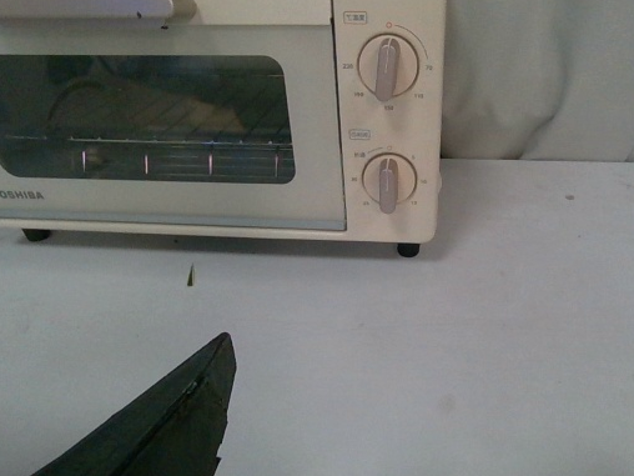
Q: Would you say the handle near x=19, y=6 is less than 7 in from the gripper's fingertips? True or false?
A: false
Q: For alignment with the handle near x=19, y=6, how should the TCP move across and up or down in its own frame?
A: left by 8.6 in / up by 1.6 in
